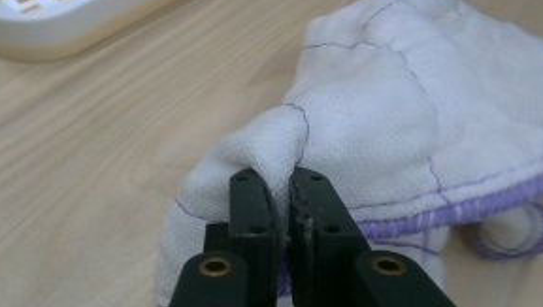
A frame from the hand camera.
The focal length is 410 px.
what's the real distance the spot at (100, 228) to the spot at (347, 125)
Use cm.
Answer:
10.0
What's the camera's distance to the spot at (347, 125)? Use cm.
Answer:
12.0
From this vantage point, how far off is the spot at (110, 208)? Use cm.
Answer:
15.8
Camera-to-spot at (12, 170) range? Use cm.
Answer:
15.8
